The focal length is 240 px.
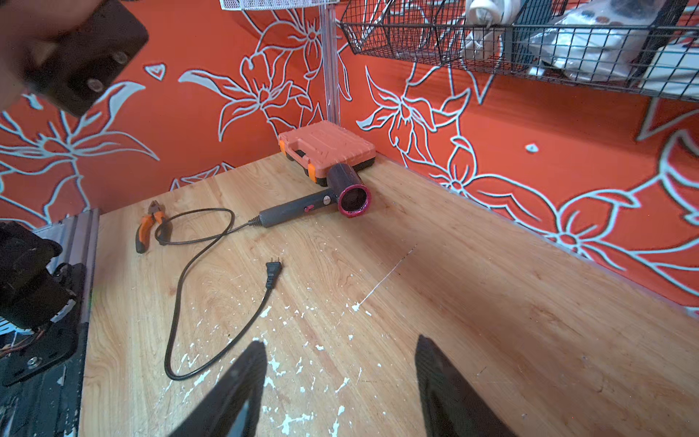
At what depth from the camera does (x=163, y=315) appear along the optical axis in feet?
1.266

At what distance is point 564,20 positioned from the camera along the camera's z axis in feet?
0.857

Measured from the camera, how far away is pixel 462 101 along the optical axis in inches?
20.84

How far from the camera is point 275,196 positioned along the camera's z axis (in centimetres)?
61.7

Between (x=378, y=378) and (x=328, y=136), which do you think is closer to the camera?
(x=378, y=378)

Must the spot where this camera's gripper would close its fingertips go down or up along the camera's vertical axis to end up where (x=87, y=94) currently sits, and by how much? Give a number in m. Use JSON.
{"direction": "up", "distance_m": 0.123}

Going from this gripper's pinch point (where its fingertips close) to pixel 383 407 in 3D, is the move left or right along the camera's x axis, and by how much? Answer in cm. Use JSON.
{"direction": "right", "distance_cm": 4.8}

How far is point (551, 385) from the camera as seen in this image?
0.952 feet

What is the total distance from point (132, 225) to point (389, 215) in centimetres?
58.5

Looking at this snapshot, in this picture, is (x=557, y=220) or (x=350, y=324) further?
(x=557, y=220)

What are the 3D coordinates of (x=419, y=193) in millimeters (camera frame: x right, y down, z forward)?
(189, -44, 595)

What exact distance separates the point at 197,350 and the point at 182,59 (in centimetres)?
61.8

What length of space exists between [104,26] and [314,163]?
0.475m

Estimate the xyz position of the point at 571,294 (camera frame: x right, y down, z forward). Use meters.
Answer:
(0.354, 0.117, 0.377)

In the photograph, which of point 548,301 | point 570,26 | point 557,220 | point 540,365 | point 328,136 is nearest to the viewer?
point 570,26

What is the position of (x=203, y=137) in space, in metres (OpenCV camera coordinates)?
(-0.396, -0.203, 0.701)

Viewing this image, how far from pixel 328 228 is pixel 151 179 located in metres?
0.529

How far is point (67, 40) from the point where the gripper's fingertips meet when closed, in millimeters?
226

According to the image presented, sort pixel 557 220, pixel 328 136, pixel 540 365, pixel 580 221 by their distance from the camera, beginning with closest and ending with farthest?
pixel 540 365
pixel 580 221
pixel 557 220
pixel 328 136

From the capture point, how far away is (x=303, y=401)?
291 millimetres

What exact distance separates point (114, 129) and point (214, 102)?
0.235 m

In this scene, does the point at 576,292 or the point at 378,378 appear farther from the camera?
the point at 576,292

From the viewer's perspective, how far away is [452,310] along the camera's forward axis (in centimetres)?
36.6

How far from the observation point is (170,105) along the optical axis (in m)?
0.624

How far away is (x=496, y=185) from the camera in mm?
534

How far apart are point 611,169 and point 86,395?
2.608 feet

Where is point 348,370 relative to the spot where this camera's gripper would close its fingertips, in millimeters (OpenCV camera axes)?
(8, 137, 218)
